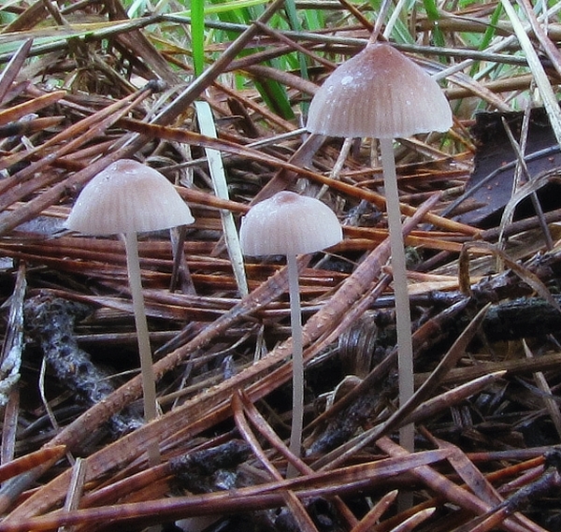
### How far from the mushroom stem @ column 399, row 287 is the tall mushroom @ column 385, row 118? No need to be exact.
Approximately 0.02 metres.

### If I'm looking through this camera, how far away is the mushroom stem @ column 399, row 287? No need to be exact.
Approximately 0.12 metres.

### What's the depth to the tall mushroom @ column 385, row 118? No need to be exact.
Approximately 0.11 metres.

### Next, the distance between the spot at column 341, row 127 and the spot at column 504, row 308. No need to be exact.
Approximately 0.04 metres.

